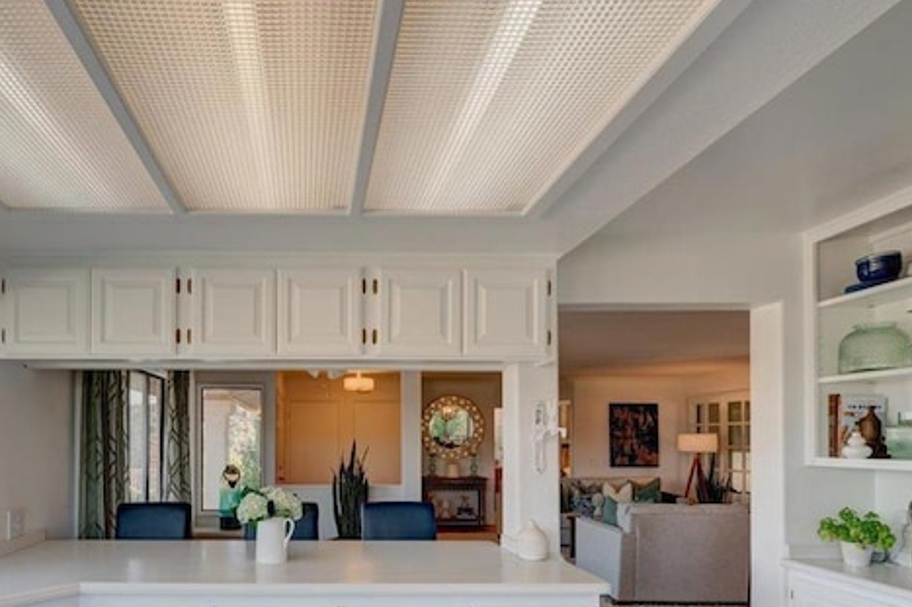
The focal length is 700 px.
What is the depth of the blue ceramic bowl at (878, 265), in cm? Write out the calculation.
Edge pixels: (854, 271), (903, 264)
True size ≈ 20.3 cm
Size in the image = √((903 - 854)² + (271 - 264)²) = 49 px
Distance = focal length · true size / size in the image = 700 · 20.3 / 49 = 290.0 cm
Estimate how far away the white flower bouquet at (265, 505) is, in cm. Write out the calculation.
Edge pixels: (236, 509), (302, 503)
True size ≈ 28.4 cm
Size in the image = √((302 - 236)² + (509 - 503)²) = 66 px
Distance = focal length · true size / size in the image = 700 · 28.4 / 66 = 301.2 cm
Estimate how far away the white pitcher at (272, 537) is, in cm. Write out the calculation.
Edge pixels: (274, 516), (274, 564)
True size ≈ 20.5 cm
Size in the image = 564 - 516 = 48 px
Distance = focal length · true size / size in the image = 700 · 20.5 / 48 = 299.0 cm
